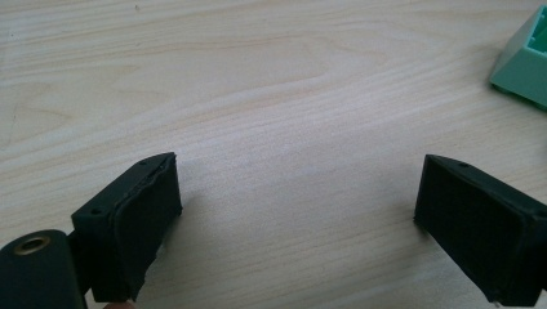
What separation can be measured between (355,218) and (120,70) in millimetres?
123

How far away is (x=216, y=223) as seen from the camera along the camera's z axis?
9.8 cm

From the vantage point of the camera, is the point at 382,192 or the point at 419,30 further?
the point at 419,30

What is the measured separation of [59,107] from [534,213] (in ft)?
0.54

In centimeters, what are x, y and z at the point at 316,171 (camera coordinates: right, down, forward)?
(1.6, 0.7, 10.7)

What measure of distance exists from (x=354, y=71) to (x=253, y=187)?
0.07 meters

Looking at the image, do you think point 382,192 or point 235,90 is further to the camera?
point 235,90

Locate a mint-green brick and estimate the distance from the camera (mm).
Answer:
(525, 61), 108 mm

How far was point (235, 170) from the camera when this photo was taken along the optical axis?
107 mm

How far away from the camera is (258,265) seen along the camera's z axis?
0.09m

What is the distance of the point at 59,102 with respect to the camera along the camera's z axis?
0.12m

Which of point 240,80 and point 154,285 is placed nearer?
point 154,285

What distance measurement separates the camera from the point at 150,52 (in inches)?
5.40

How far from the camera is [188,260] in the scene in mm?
92

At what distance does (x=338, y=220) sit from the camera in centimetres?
9.8

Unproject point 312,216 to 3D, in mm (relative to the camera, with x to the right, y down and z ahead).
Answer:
(14, 22, 99)

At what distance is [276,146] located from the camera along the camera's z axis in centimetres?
11.2

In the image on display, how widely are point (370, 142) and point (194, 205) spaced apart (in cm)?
7.3
